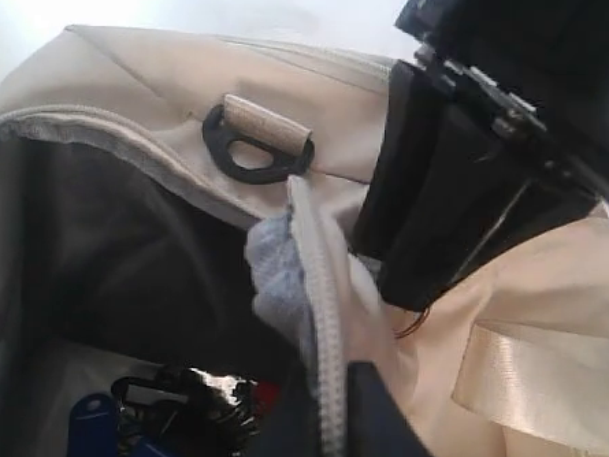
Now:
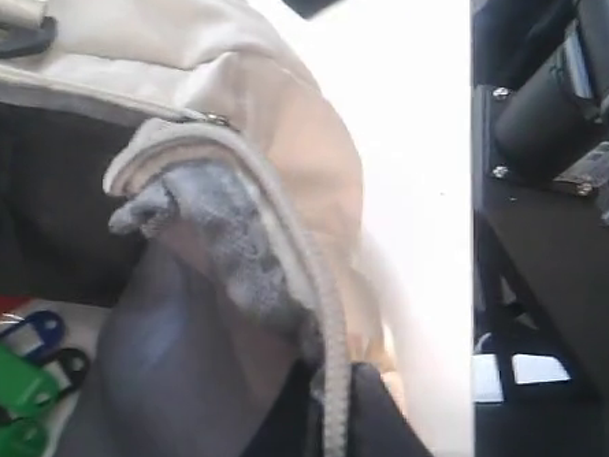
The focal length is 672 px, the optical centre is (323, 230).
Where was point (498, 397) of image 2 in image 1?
out of view
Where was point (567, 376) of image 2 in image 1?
out of view
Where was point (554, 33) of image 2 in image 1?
out of view
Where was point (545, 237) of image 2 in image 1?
out of view
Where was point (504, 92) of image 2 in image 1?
out of view
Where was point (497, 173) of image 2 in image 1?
out of view
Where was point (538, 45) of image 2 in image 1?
out of view
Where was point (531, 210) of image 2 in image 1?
out of view
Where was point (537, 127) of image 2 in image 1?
out of view
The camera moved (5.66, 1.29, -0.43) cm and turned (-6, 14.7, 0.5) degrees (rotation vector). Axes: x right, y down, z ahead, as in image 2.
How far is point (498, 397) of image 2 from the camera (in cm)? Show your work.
In image 1: out of view, so can't triangulate
Depth ≈ 64.3 cm
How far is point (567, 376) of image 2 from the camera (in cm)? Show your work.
In image 1: out of view, so can't triangulate
Depth ≈ 59.6 cm
